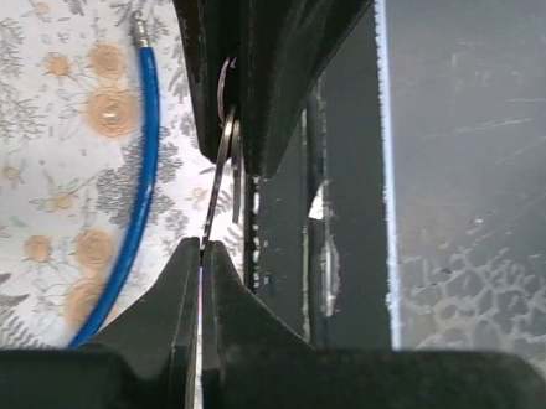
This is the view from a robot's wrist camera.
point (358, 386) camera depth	0.03 meters
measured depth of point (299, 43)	0.12 meters
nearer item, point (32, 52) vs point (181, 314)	point (181, 314)
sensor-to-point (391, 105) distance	0.49 meters
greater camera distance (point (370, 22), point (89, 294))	point (370, 22)
